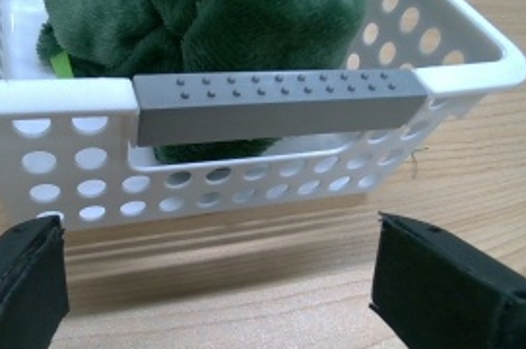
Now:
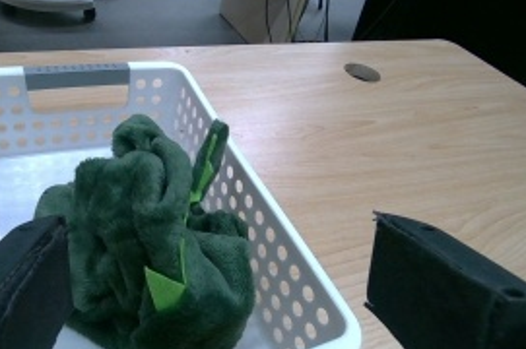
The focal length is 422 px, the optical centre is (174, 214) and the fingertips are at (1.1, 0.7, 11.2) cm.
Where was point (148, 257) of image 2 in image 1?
out of view
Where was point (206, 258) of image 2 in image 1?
out of view
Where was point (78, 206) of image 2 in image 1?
out of view
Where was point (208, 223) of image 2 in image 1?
out of view
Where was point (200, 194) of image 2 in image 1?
out of view
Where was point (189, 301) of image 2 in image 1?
out of view
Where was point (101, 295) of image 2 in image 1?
[139, 33]
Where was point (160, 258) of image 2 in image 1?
out of view
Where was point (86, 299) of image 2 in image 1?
[117, 40]
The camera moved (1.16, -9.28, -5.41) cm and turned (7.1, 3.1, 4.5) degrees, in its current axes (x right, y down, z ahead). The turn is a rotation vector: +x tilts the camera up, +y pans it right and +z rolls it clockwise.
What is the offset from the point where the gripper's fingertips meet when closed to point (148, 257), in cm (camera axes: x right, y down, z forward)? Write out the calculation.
Same point in image 1: out of view, so can't triangulate
Depth ≈ 18.6 cm
Right of the camera = (x - centre x) * depth / focal length = (148 - 174) * 18.6 / 422 = -1.1 cm
Down from the camera = (y - centre y) * depth / focal length = (257 - 214) * 18.6 / 422 = 1.9 cm
Offset = (right, down, depth) - fingertips = (-1.1, 1.9, 18.6) - (1.1, 0.7, 11.2) = (-2.2, 1.2, 7.4) cm
Between the fingers? no
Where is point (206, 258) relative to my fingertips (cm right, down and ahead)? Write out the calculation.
Same point in image 1: out of view, so can't triangulate
Depth ≈ 20.0 cm
Right of the camera = (x - centre x) * depth / focal length = (206 - 174) * 20.0 / 422 = 1.5 cm
Down from the camera = (y - centre y) * depth / focal length = (258 - 214) * 20.0 / 422 = 2.1 cm
Offset = (right, down, depth) - fingertips = (1.5, 2.1, 20.0) - (1.1, 0.7, 11.2) = (0.4, 1.4, 8.8) cm
Between the fingers? no
